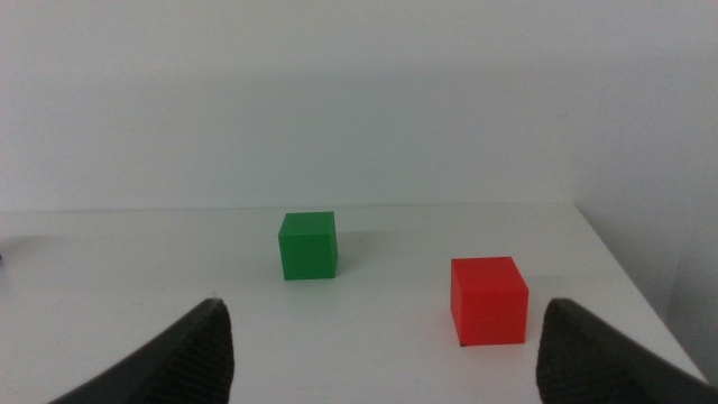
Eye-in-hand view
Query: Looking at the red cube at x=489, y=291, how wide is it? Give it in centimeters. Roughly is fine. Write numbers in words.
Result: six centimetres
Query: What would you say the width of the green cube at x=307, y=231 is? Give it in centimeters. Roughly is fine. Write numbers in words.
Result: five centimetres
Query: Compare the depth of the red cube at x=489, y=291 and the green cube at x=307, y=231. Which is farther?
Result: the green cube
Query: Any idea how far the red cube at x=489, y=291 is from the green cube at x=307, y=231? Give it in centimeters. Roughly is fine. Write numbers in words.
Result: nineteen centimetres
